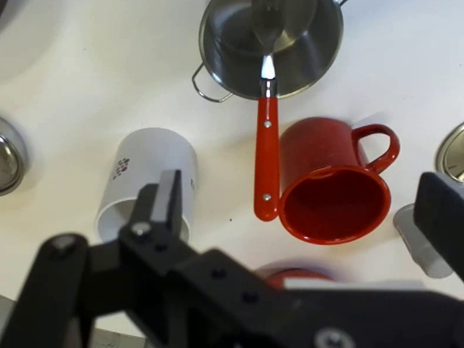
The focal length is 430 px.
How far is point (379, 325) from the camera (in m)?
0.09
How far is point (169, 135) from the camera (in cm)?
40.5
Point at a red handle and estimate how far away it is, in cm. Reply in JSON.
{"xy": [266, 146], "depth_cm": 28.8}
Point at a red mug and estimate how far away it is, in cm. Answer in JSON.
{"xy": [334, 206], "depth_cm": 40.2}
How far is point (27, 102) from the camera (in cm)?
39.8
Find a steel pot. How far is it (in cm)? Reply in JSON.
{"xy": [308, 44], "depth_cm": 30.1}
